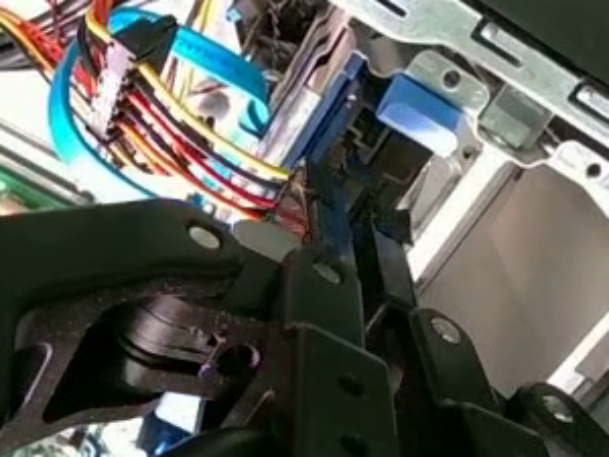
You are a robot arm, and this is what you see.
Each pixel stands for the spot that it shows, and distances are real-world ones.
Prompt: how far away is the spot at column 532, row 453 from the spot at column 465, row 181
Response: about 246 millimeters

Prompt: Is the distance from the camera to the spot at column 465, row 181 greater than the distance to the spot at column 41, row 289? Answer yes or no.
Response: yes

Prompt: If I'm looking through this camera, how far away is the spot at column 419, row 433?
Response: about 109 millimeters

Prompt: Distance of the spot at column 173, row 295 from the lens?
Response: about 104 millimeters

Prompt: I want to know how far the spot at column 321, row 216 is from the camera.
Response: about 148 millimeters

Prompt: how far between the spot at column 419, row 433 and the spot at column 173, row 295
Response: about 39 millimeters

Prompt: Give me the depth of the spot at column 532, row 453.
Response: about 96 millimeters

